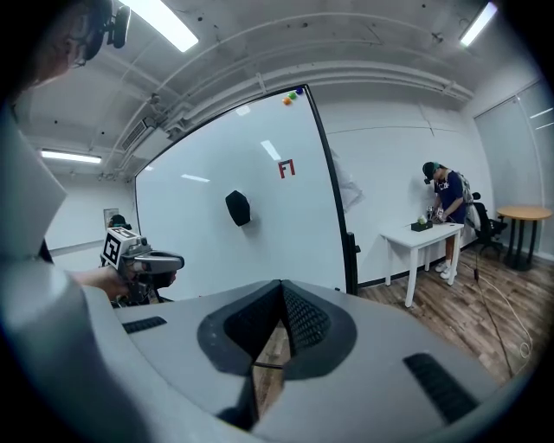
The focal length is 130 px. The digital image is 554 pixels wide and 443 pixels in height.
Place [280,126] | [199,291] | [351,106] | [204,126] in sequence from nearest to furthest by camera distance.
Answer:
1. [280,126]
2. [204,126]
3. [199,291]
4. [351,106]

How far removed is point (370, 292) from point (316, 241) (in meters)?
1.770

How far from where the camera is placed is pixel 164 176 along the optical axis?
1.786ft

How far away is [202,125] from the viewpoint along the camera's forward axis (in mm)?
472

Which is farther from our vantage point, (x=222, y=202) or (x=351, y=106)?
(x=351, y=106)

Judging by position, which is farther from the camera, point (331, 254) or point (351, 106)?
point (351, 106)

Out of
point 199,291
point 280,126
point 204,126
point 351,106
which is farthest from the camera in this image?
point 351,106

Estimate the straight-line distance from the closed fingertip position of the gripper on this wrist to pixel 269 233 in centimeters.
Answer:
33.8

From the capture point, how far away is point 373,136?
1.384m

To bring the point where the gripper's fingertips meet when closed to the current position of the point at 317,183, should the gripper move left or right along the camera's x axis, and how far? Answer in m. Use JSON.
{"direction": "right", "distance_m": 0.128}

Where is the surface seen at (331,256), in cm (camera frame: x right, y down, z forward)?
(17.2, 12.6, 40.6)

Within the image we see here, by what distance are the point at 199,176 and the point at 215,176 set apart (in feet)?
0.301

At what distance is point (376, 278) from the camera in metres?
1.538

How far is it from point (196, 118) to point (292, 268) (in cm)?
228.8

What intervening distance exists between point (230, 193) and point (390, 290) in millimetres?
2192

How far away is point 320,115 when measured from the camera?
1505 mm

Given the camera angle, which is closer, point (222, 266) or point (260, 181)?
point (260, 181)

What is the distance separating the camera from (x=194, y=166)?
49.3 cm

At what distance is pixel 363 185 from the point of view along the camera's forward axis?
4.901ft

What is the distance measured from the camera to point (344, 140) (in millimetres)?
1485

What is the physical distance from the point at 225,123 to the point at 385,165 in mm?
1926

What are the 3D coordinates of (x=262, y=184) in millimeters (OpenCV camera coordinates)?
(-56, -115, 435)

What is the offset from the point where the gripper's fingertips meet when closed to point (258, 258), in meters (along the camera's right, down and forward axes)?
(-0.069, 0.092, 0.354)

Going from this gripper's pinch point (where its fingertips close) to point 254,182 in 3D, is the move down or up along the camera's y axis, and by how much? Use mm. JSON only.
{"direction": "up", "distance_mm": 180}

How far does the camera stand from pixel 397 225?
56.16 inches

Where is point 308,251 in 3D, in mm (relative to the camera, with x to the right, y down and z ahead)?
(98, 110, 421)

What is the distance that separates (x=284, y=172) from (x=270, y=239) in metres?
0.230
